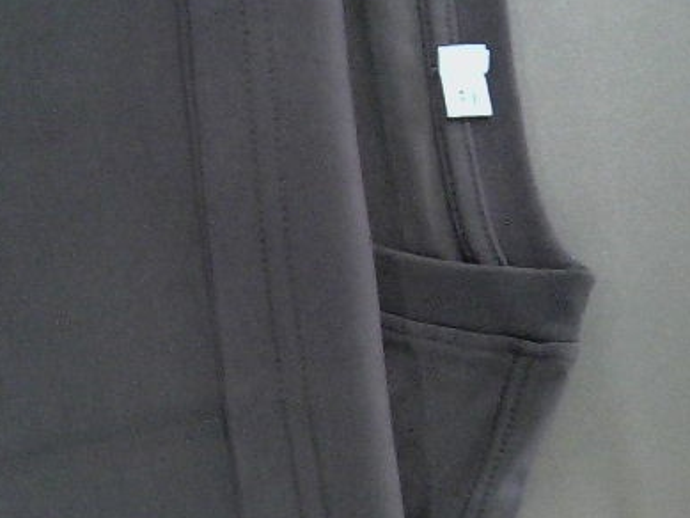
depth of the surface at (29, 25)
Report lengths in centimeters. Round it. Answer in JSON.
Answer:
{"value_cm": 22}
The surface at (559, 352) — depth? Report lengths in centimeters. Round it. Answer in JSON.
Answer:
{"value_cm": 21}
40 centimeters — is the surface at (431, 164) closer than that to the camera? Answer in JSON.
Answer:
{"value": true}
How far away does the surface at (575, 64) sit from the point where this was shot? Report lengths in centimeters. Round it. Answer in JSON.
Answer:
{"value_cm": 22}
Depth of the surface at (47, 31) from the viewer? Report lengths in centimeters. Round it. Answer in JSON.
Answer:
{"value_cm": 22}
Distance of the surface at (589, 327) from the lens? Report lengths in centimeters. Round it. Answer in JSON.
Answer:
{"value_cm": 21}
